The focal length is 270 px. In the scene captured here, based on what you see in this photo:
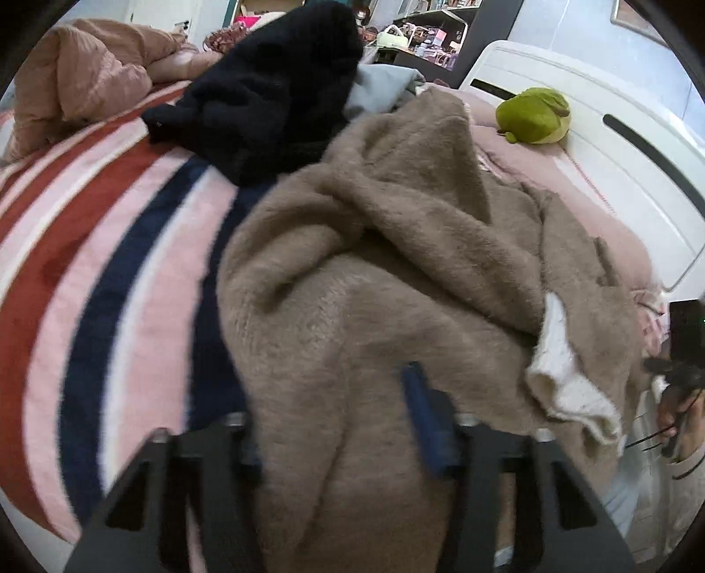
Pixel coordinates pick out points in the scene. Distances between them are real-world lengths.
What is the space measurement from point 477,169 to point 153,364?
10.29 inches

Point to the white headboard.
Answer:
(617, 146)

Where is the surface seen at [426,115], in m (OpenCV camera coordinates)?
(0.065, -0.161, 0.193)

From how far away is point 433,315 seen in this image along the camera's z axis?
117mm

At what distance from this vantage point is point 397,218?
0.142 metres

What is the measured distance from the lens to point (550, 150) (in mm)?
587

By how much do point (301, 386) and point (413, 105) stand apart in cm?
27.8

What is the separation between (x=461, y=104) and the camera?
0.189 metres

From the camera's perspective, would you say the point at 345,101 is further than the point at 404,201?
Yes

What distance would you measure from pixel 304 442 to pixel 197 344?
0.222 ft

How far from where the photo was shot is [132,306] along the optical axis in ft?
0.342

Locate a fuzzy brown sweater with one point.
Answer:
(397, 265)

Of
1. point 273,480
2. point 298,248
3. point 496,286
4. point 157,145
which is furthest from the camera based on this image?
point 157,145

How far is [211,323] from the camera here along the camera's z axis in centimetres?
11.6

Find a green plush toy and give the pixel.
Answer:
[533, 115]

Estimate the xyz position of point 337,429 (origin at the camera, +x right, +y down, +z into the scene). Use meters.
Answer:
(-0.005, 0.045, 0.085)

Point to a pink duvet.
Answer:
[88, 75]

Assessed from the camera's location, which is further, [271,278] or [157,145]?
[157,145]

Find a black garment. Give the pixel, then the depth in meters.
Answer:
[273,97], 0.173 meters

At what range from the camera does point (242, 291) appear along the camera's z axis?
0.105 m

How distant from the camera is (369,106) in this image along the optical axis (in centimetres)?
22.9

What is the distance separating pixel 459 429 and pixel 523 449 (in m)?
0.023
